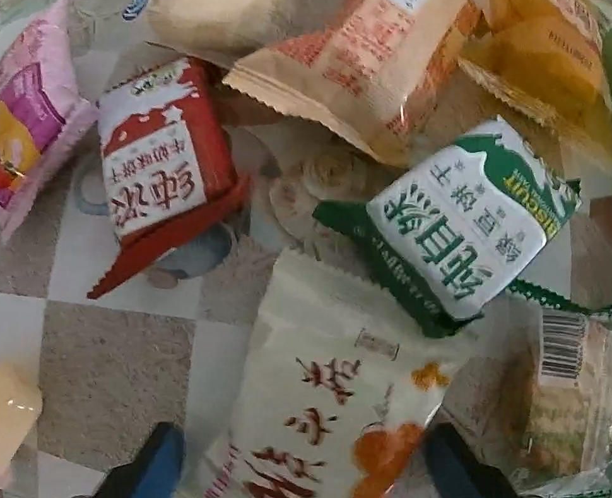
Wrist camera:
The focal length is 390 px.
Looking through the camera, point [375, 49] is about 10.3 centimeters away.
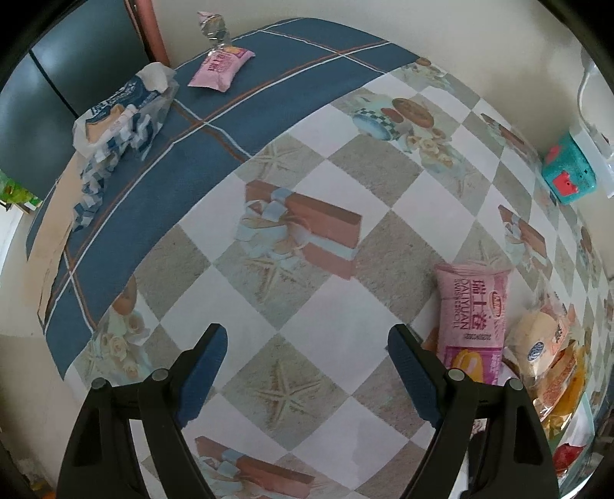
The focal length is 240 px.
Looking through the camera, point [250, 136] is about 18.7 centimeters away.
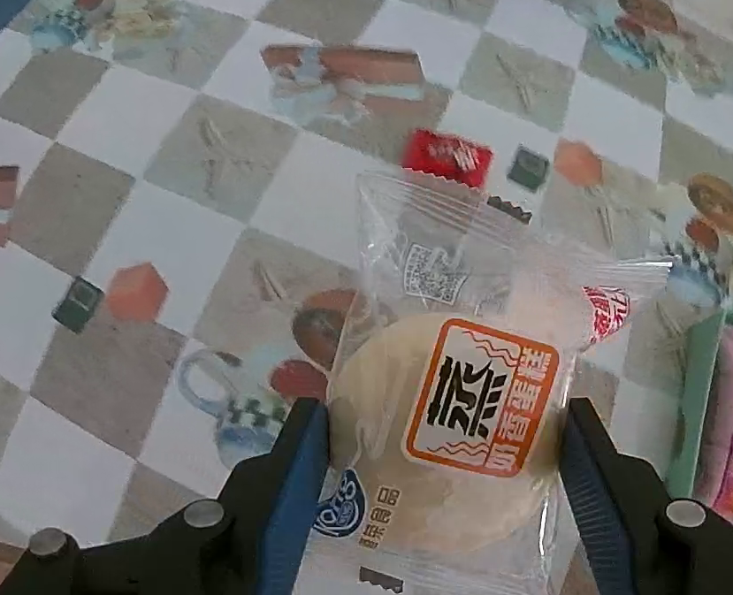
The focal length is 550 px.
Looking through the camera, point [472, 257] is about 11.3 centimeters away.
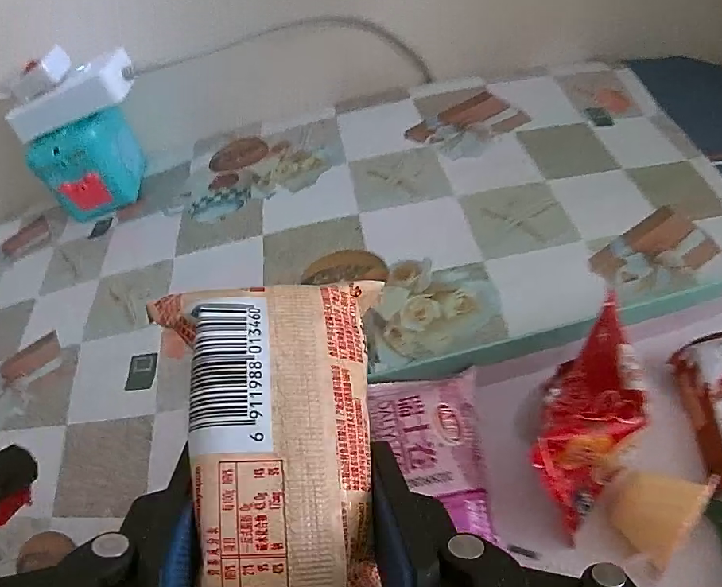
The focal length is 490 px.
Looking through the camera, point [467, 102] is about 37.8 centimeters away.
